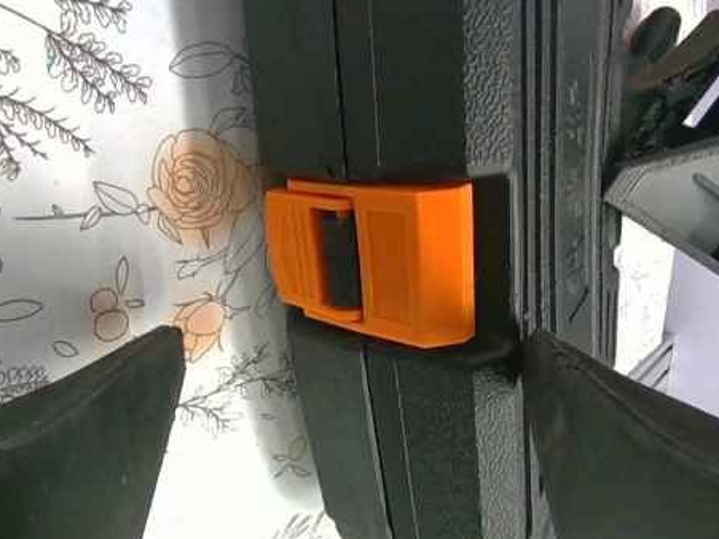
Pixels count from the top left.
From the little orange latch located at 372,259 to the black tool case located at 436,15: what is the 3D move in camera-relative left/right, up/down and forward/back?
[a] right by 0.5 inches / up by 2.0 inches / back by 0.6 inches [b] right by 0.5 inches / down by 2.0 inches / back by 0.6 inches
a
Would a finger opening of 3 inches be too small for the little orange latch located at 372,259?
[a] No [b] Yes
a
